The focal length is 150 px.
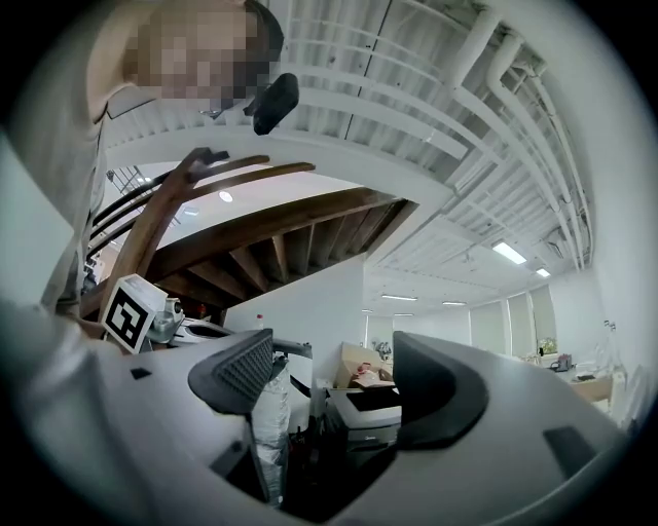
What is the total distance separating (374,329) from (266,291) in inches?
229.82

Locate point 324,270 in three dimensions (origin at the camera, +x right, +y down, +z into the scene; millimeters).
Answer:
(-82, 140, 2193)

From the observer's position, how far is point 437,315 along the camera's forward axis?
222.12 inches

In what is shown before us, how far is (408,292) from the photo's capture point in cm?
449.1

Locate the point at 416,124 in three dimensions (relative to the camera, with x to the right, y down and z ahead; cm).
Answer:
(49.1, -77.2, 65.0)

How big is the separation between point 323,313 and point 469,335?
20.044ft

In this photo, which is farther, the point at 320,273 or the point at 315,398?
the point at 320,273

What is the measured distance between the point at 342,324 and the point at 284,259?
47.07 inches

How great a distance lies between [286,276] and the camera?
6.263 feet

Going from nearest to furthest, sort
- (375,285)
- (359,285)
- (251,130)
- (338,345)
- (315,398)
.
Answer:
(251,130) → (315,398) → (338,345) → (359,285) → (375,285)

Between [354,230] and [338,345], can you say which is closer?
[354,230]

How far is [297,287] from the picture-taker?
2.030 m

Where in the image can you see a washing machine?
[365, 406]

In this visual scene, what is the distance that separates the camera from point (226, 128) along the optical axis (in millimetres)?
813

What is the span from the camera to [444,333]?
5.044 meters

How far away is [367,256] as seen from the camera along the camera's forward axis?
7.852 feet

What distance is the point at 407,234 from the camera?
1.702 m

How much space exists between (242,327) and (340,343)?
1289 millimetres
